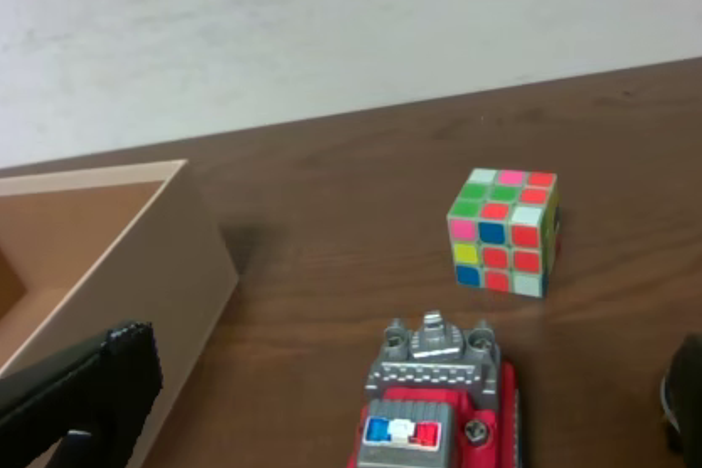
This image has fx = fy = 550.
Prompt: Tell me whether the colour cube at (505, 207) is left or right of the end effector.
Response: Right for the colour cube at (505, 207).

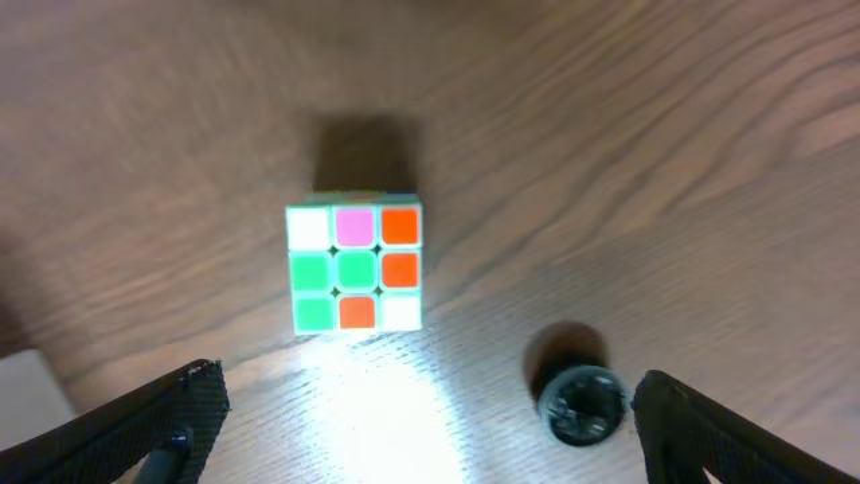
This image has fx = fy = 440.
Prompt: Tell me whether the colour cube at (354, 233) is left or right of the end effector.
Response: Left for the colour cube at (354, 233).

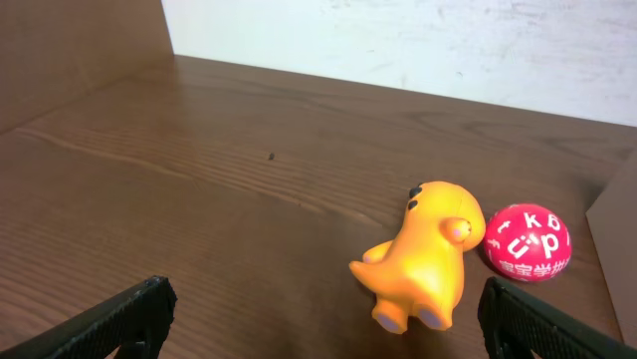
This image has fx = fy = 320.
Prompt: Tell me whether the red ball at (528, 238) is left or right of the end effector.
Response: Right for the red ball at (528, 238).

